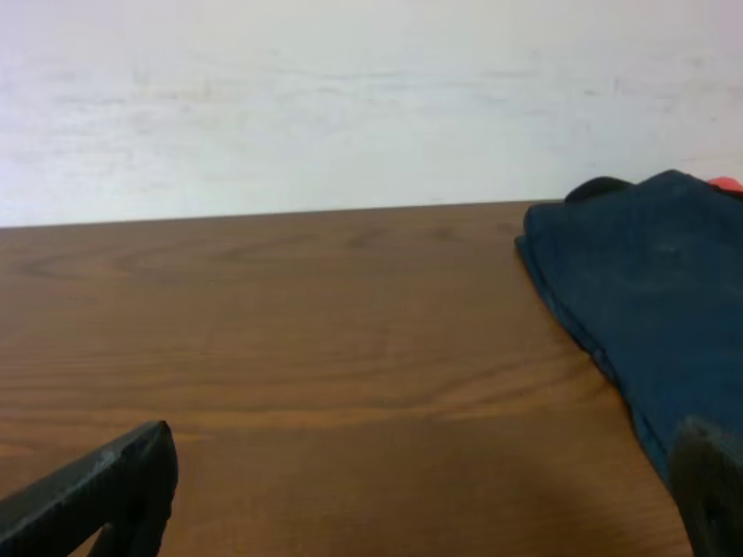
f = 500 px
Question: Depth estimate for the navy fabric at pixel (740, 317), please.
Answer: About 371 millimeters

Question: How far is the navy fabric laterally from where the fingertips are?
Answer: Right by 238 millimeters

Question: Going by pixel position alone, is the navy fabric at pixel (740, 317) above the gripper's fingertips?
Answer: Yes

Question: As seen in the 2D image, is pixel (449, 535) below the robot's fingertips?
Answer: Yes

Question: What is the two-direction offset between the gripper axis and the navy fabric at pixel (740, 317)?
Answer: Right by 238 millimeters, down by 111 millimeters

